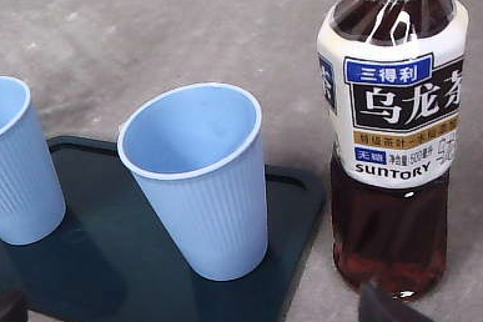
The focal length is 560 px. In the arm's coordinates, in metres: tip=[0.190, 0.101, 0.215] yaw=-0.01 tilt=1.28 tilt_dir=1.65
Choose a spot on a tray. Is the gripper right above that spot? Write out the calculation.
Tray: at (109, 273)
Where the gripper would land: below the picture
Error right in the picture ≈ -0.110 m
Error up in the picture ≈ 0.180 m
Picture right, in the arm's axes = (cos(yaw), sin(yaw)) = (cos(-0.01), sin(-0.01)) = (1.000, -0.010)
Picture up, in the arm's axes = (-sin(yaw), cos(yaw)) = (0.010, 1.000)
Move = error right × picture right + error up × picture up = -0.110 × (1.000, -0.010) + 0.180 × (0.010, 1.000) = (-0.108, 0.181) m
Goal = tip + move = (0.190, 0.101) + (-0.108, 0.181) = (0.082, 0.282) m
Distance to move = √((-0.108)² + 0.181²) = 0.211 m
Lined up (within 0.02 m)? 0.211 ≥ 0.02, so no
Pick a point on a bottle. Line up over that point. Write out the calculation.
Bottle: at (391, 40)
Where the gripper would land: below the picture
Error right in the picture ≈ 0.074 m
Error up in the picture ≈ 0.125 m
Picture right, in the arm's axes = (cos(yaw), sin(yaw)) = (cos(-0.01), sin(-0.01)) = (1.000, -0.010)
Picture up, in the arm's axes = (-sin(yaw), cos(yaw)) = (0.010, 1.000)
Move = error right × picture right + error up × picture up = 0.074 × (1.000, -0.010) + 0.125 × (0.010, 1.000) = (0.075, 0.124) m
Goal = tip + move = (0.190, 0.101) + (0.075, 0.124) = (0.265, 0.225) m
Distance to move = √(0.075² + 0.124²) = 0.145 m
Lined up before the move (within 0.02 m)? 0.145 ≥ 0.02, so no
